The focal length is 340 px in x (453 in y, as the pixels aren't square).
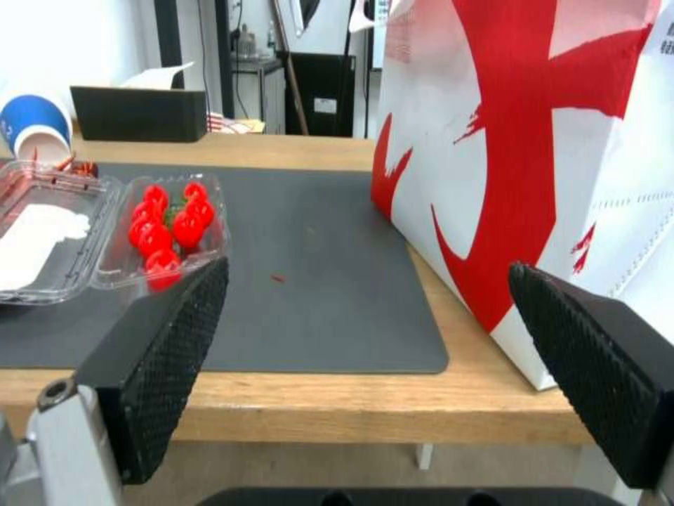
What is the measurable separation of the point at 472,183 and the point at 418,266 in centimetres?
10.6

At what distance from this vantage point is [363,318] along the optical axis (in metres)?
0.282

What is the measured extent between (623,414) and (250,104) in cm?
195.2

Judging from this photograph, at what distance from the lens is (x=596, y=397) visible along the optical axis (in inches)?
3.26

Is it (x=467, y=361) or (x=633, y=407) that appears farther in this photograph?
(x=467, y=361)

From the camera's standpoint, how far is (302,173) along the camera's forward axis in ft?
1.913

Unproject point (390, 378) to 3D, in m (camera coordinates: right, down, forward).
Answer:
(0.036, 0.064, 0.234)

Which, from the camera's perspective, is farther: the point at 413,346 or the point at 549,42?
the point at 413,346

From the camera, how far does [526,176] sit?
210 mm

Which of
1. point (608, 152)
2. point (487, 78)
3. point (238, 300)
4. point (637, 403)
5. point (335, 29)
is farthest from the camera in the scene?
point (335, 29)

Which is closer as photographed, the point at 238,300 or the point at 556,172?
the point at 556,172

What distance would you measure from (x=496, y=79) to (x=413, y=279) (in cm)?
15.2

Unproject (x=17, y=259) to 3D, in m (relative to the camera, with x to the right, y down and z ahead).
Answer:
(-0.265, 0.003, 0.279)

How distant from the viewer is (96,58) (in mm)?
730

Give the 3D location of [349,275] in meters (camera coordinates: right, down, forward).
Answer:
(0.012, 0.015, 0.331)

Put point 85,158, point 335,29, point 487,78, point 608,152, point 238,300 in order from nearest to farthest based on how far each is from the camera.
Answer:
1. point 608,152
2. point 487,78
3. point 238,300
4. point 85,158
5. point 335,29

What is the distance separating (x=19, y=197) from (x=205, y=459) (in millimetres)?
933

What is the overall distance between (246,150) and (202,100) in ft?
0.541

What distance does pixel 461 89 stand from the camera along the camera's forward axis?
0.253 metres

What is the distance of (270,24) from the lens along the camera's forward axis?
96.02 inches

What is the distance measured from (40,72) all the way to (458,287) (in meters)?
0.910

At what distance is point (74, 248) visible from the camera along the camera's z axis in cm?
30.9

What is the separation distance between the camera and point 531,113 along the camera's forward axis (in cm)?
20.1
